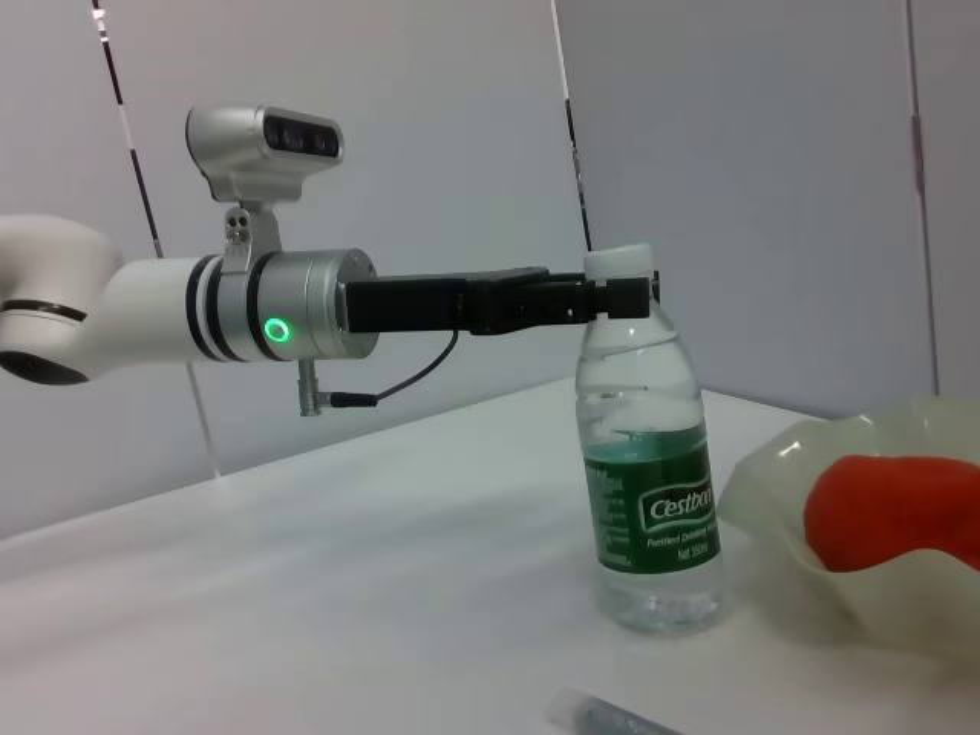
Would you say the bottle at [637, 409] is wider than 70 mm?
no
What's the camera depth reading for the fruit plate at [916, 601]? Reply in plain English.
Roughly 360 mm.
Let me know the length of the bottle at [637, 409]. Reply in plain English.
145 mm, roughly.
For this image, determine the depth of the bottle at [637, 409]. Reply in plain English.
Roughly 409 mm.
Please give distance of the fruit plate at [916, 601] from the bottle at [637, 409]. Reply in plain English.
~132 mm
